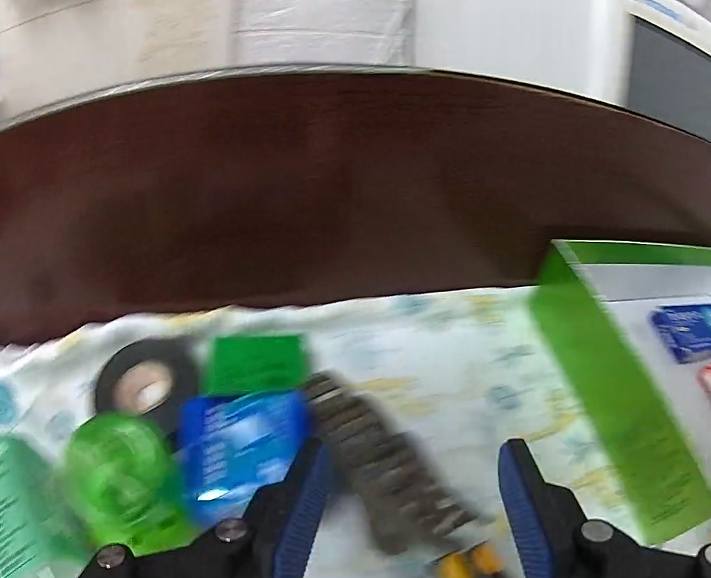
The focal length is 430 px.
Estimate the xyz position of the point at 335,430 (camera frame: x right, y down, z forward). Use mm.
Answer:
(-10, 63, 184)

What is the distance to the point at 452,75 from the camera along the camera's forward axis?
0.631 feet

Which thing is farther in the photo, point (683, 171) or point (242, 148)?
point (683, 171)

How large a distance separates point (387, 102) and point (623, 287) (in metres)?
0.259

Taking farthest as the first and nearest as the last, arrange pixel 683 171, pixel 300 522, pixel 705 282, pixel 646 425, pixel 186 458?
pixel 705 282 → pixel 683 171 → pixel 646 425 → pixel 186 458 → pixel 300 522

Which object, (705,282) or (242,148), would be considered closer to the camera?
(242,148)

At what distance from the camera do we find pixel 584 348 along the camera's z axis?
240 mm

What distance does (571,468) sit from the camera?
8.33 inches

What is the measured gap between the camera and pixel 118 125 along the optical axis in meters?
0.173

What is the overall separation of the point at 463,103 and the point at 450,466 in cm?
19.6

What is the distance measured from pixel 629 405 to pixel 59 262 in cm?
34.1

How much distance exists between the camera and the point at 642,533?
0.174 metres

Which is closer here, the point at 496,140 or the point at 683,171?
the point at 496,140

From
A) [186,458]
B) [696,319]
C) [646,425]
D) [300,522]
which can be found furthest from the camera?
[696,319]

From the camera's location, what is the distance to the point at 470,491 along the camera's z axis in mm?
202

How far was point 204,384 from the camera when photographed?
22.1 cm

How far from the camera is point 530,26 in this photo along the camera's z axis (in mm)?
296

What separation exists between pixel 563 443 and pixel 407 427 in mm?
99

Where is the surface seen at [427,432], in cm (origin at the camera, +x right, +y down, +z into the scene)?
(4.0, 8.1, 22.8)

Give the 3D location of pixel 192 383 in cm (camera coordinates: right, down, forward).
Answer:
(-9.3, 5.0, 22.3)

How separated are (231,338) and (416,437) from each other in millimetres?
122

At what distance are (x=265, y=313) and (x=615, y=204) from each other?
25.6 centimetres

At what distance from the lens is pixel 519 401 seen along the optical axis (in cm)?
24.8
